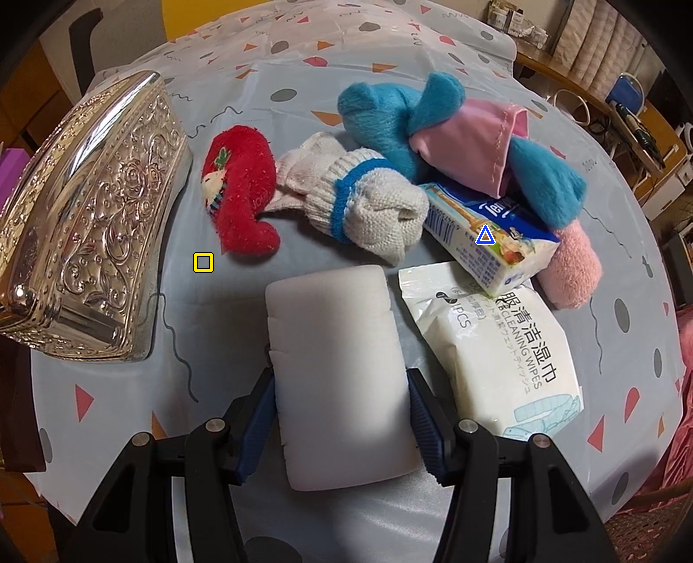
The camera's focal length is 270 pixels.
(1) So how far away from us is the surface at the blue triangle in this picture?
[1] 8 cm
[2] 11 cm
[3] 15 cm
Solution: [2]
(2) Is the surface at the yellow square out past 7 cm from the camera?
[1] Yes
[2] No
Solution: [1]
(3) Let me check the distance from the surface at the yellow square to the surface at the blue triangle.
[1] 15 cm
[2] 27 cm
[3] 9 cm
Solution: [1]
